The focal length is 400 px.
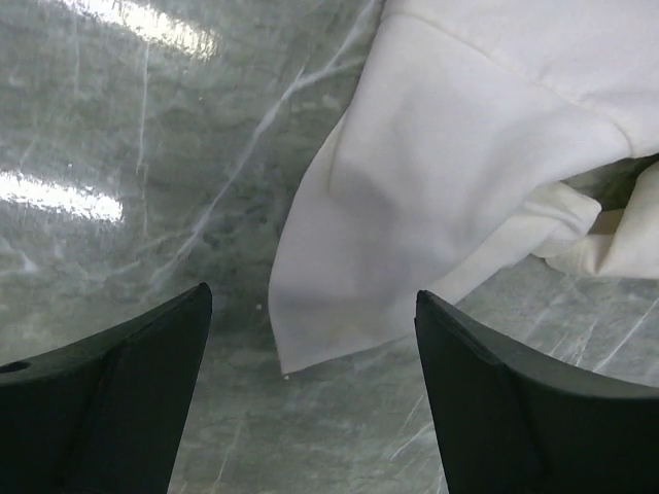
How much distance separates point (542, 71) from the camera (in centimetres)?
15.7

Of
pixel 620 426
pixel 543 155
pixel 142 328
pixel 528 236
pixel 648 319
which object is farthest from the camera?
pixel 648 319

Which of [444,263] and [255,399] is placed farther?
[255,399]

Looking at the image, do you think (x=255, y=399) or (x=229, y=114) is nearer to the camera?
(x=229, y=114)

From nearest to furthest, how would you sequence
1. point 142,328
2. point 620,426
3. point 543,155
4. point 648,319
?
point 620,426, point 142,328, point 543,155, point 648,319

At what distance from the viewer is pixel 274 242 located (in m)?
0.184

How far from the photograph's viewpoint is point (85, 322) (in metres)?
0.170

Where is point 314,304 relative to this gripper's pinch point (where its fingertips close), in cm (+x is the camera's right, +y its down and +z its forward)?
(0.0, 0.5, 2.0)

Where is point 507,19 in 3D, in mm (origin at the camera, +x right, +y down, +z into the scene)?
(69, -89, 153)

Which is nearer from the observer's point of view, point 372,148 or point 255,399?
point 372,148

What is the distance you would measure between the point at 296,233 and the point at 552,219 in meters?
0.123

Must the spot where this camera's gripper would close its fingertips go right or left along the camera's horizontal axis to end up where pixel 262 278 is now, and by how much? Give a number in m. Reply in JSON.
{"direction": "left", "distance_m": 0.025}

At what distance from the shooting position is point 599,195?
0.761 ft

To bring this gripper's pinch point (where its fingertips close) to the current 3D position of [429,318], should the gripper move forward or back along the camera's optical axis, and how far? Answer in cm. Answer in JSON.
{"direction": "back", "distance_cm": 2.1}

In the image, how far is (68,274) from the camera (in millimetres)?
162

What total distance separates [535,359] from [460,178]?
86 mm

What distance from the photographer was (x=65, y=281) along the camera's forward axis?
16.2cm

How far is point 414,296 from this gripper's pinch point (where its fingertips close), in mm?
45

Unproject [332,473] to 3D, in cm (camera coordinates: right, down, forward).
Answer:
(0.2, 13.4, 23.9)

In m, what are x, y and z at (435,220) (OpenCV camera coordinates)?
(0.041, -0.011, 0.154)

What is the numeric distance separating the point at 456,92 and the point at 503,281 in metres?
0.122

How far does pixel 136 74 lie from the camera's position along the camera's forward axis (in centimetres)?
14.8

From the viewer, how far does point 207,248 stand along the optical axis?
176mm

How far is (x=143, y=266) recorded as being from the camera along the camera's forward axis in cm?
17.0

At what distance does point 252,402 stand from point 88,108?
15.2 cm

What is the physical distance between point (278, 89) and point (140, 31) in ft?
0.175
